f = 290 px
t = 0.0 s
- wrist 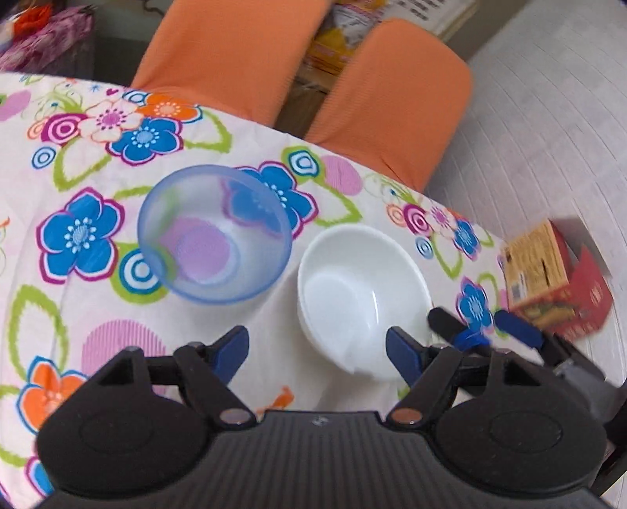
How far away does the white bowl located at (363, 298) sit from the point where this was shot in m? 0.252 metres
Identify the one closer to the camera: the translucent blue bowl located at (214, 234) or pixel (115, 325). pixel (115, 325)
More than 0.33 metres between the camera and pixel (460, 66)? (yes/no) yes
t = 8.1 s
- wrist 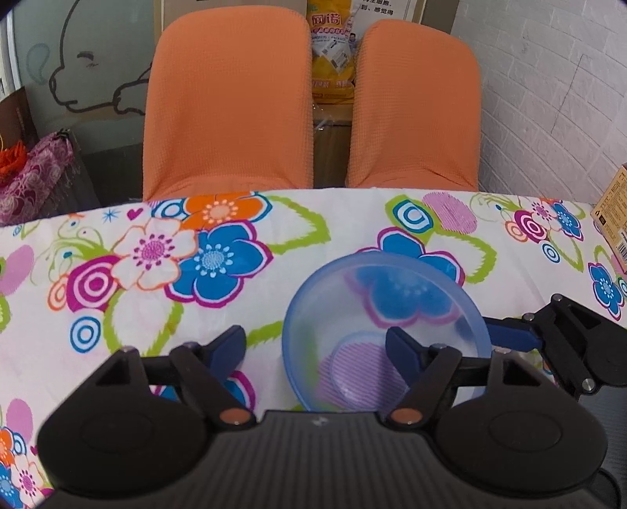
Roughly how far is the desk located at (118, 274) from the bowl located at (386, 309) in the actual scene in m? 0.183 metres
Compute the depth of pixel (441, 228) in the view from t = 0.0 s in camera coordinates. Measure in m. 0.374 metres
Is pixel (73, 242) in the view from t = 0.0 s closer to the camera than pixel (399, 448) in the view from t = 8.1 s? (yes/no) no
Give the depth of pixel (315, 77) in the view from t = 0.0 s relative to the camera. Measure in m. 0.836 metres
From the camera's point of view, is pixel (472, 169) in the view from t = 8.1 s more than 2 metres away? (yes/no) no
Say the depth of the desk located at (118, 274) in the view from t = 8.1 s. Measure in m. 0.171 metres
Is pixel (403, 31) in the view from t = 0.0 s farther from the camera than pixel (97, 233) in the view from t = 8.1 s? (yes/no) yes
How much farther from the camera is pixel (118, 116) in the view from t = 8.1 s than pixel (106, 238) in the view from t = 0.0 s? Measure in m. 0.724 metres
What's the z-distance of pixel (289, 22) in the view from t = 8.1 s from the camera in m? 0.437 metres
